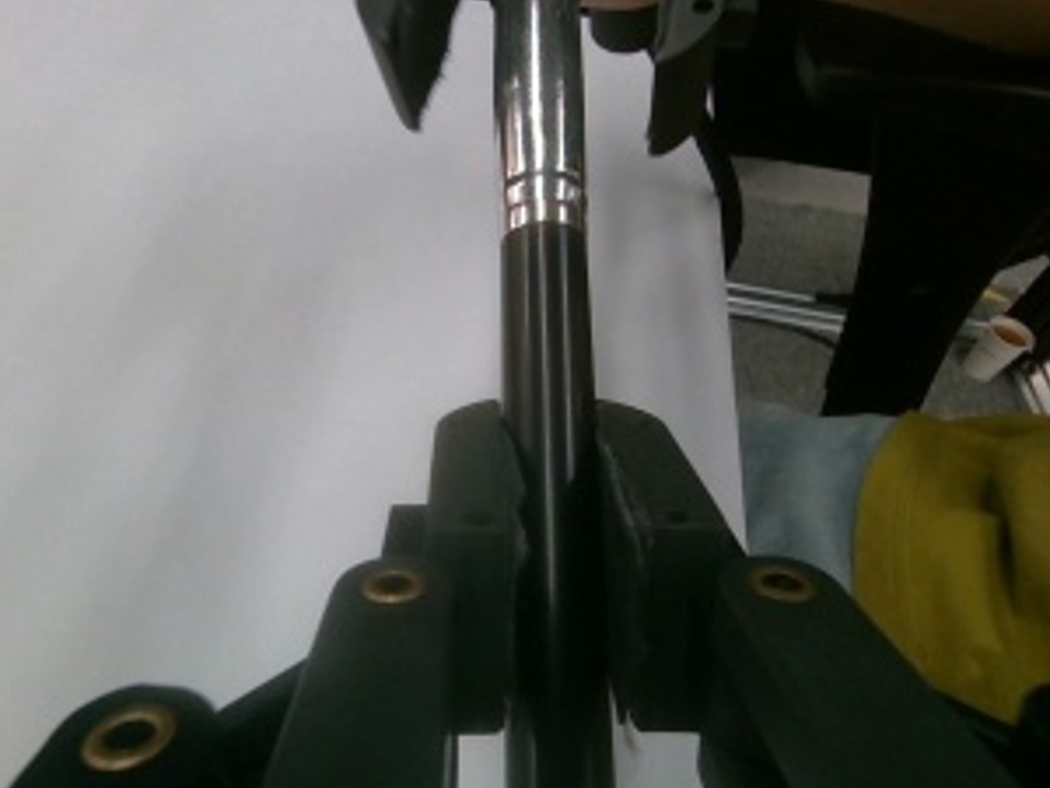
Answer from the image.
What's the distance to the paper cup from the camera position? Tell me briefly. Somewhere near 1.226 m.
